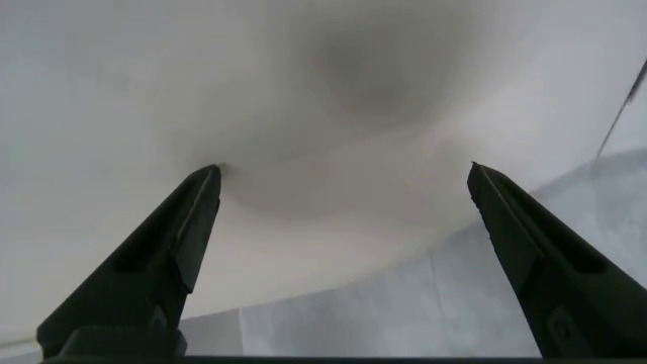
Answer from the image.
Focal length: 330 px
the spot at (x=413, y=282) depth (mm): 686
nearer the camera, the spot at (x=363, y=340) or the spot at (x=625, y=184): spot at (x=625, y=184)
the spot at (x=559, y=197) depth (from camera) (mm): 561
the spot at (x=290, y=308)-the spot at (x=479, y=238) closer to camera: spot at (x=479, y=238)
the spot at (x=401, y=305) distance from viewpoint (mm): 692
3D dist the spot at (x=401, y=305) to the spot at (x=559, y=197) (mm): 360
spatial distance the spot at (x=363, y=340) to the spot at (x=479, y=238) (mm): 338
